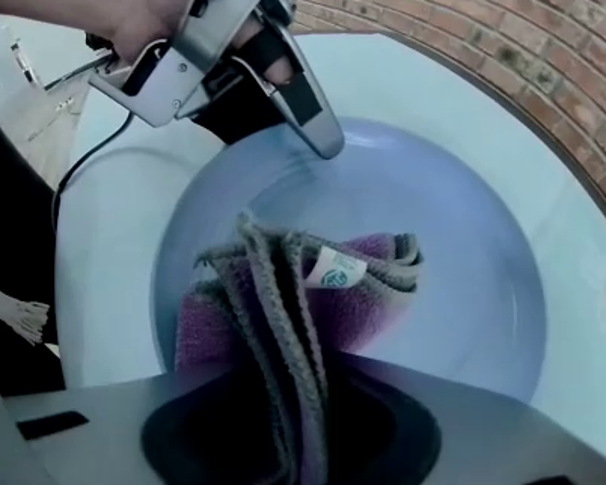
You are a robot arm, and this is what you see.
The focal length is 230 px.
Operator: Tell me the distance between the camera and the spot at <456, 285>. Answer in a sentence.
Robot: I'd say 14.5 cm.
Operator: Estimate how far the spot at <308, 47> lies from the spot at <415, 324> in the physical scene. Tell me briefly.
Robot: Approximately 49.0 cm.
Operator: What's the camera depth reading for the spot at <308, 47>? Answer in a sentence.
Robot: The spot at <308, 47> sits about 35.8 cm away.
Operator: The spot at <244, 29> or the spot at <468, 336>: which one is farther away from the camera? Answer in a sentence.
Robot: That's the spot at <468, 336>.
